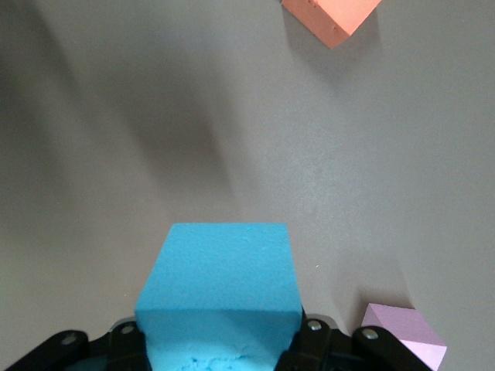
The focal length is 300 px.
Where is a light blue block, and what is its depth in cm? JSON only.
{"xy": [219, 304], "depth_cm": 10.5}
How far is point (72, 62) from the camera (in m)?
0.283
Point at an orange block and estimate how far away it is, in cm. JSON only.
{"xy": [332, 19], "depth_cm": 22.6}
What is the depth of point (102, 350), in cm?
10.7
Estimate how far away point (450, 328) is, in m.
0.361
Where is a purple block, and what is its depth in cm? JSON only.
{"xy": [406, 324], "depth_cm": 32.3}
